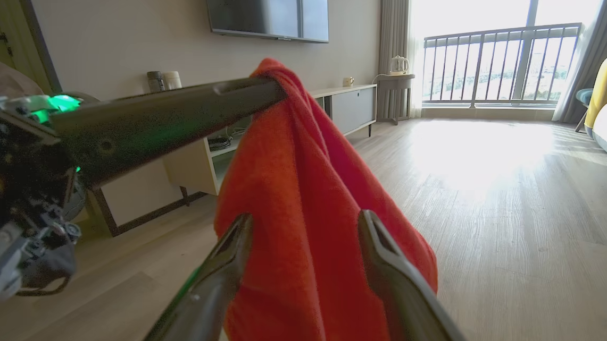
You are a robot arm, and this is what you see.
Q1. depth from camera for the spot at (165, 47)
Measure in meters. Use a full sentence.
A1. Looking through the camera, the spot at (165, 47) is about 1.219m away.

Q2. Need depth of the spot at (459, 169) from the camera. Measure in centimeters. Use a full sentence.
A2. The z-distance from the camera to the spot at (459, 169) is 157.1cm.

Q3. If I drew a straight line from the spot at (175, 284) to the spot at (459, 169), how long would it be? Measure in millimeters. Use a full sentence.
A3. The Euclidean distance from the spot at (175, 284) to the spot at (459, 169) measures 1600mm.

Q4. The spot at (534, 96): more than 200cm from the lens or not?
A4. Yes

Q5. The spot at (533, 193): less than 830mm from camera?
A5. No

